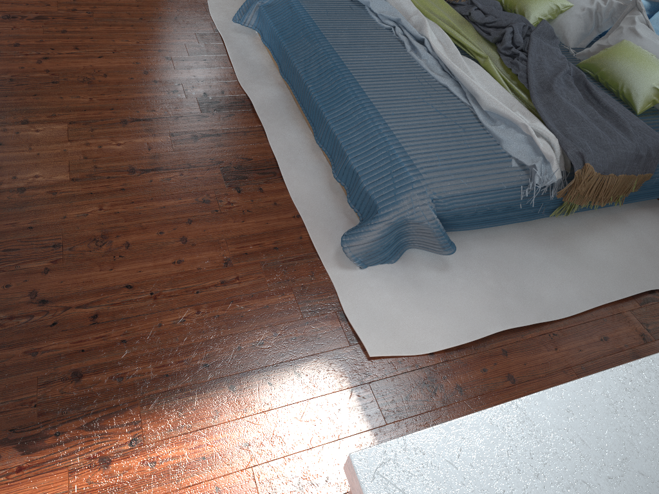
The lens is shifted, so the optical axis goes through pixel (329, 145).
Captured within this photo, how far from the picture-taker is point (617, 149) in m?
2.30

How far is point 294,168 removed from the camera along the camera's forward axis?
2.46 metres

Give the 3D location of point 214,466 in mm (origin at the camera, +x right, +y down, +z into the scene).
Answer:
(-303, 846, 1480)

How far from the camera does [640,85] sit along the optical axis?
110 inches

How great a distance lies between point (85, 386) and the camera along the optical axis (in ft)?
5.19

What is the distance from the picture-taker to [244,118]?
8.93ft

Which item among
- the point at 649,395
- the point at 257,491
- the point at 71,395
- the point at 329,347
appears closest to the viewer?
the point at 649,395

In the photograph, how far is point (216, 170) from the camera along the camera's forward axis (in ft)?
7.84

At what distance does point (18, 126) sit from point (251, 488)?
175cm

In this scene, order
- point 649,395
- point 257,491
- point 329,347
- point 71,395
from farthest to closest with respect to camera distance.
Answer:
1. point 329,347
2. point 71,395
3. point 257,491
4. point 649,395

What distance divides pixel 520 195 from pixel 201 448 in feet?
4.82

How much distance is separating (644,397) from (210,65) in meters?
2.59

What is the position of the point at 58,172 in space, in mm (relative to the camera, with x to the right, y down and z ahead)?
(-1071, 106, 2218)

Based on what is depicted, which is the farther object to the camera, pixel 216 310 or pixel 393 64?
pixel 393 64

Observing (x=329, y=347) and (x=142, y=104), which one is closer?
(x=329, y=347)

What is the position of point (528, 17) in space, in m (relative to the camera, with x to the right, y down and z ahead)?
(1.21, -0.78, 3.42)

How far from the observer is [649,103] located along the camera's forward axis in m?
2.78

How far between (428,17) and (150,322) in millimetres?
2187

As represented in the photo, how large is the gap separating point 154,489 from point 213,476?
0.15 meters

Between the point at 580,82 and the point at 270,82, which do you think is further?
the point at 270,82

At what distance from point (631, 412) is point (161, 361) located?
1302 millimetres

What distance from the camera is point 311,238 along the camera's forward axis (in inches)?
85.0

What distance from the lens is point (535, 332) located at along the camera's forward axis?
2013 millimetres
